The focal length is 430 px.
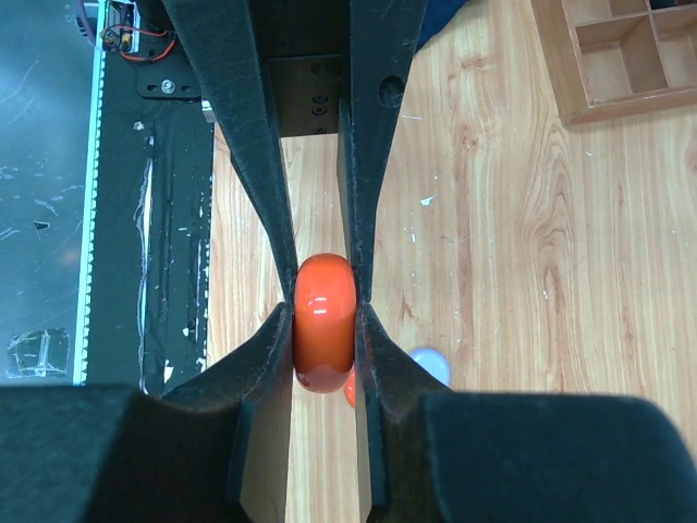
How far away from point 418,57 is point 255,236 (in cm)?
26.7

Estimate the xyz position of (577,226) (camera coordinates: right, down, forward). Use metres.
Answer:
(0.252, -0.035, 0.456)

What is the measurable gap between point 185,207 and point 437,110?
0.946 ft

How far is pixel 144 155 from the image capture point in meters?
0.438

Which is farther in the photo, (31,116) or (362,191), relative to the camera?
(31,116)

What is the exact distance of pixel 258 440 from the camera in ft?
0.264

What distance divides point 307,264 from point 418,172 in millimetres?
337

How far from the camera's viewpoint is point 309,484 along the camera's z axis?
0.417 meters

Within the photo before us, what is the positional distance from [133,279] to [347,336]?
36.6 cm

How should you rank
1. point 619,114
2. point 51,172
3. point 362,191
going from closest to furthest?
point 362,191 < point 51,172 < point 619,114

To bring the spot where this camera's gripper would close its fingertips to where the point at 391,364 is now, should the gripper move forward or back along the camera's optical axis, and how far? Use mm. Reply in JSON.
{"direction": "back", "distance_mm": 58}

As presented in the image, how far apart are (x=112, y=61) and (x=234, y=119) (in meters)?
0.422

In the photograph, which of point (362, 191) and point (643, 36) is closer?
point (362, 191)

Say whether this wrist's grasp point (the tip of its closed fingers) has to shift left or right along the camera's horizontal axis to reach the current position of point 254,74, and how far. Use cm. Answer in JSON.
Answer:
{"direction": "left", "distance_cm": 1.9}

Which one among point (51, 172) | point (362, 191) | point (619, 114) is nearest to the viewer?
point (362, 191)

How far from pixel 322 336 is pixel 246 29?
88 mm

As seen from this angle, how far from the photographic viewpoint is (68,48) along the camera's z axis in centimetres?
44.7

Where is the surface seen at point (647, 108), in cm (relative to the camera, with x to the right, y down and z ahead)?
(33.0, -16.4, 45.8)

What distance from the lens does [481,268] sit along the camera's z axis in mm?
447

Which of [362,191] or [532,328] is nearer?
[362,191]

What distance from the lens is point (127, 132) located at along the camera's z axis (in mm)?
439

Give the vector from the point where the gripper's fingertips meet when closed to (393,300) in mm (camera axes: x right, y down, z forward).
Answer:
(56, 23, 290)

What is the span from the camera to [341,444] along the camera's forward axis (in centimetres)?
42.2

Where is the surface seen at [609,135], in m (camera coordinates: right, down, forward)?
(0.295, -0.137, 0.468)

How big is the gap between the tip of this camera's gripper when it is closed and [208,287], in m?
0.314

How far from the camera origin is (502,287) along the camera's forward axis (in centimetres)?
44.6

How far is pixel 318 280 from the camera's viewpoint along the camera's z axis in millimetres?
135
